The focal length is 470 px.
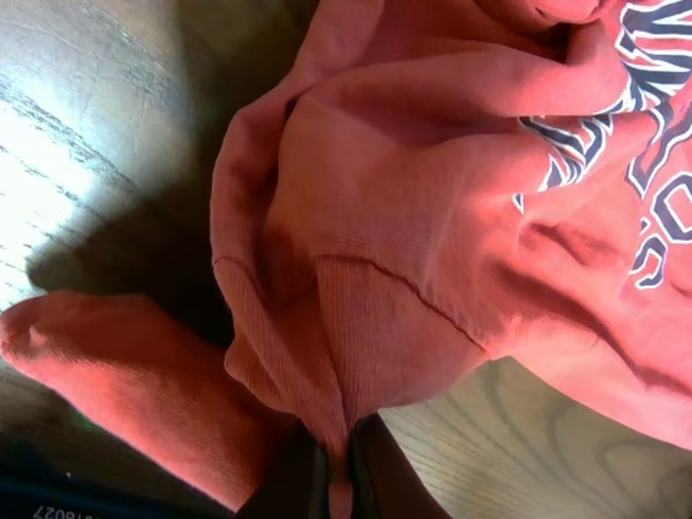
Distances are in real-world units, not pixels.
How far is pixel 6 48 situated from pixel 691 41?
26.7cm

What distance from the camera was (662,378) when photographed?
12.31 inches

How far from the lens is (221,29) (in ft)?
0.49

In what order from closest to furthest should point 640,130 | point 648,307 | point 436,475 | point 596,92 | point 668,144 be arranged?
point 596,92 → point 640,130 → point 668,144 → point 648,307 → point 436,475

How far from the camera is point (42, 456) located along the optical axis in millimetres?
201

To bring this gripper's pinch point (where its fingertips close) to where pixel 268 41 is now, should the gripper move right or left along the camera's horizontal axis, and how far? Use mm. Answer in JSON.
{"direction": "left", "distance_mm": 24}

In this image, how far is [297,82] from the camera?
15.0cm

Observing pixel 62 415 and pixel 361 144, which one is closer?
pixel 361 144

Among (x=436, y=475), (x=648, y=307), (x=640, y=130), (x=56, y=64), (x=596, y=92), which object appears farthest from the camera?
(x=436, y=475)

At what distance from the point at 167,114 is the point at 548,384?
0.922 feet

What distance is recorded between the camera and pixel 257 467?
12.4 centimetres

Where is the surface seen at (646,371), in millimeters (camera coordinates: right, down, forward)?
(195, 73, 305)

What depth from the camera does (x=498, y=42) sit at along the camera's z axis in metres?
0.18

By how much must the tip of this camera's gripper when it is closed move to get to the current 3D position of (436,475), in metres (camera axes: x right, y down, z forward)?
(0.063, 0.112, 0.221)

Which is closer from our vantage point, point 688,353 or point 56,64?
point 56,64

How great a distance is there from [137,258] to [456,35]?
145 millimetres

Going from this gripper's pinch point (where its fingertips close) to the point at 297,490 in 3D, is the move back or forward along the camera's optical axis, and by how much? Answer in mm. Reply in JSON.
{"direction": "back", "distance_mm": 35}

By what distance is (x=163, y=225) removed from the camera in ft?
0.57

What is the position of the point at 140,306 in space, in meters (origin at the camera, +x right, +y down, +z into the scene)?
(-0.073, 0.017, 0.164)

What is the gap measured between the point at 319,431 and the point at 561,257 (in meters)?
0.19

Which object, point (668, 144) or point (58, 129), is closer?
point (58, 129)

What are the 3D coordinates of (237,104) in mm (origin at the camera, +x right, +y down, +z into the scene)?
(-38, -54, 162)

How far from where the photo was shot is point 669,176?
243 millimetres

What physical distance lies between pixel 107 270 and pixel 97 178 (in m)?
0.04

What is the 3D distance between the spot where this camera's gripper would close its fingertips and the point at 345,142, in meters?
0.08

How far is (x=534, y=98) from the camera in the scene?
17.0cm

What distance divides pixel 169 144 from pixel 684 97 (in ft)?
0.77
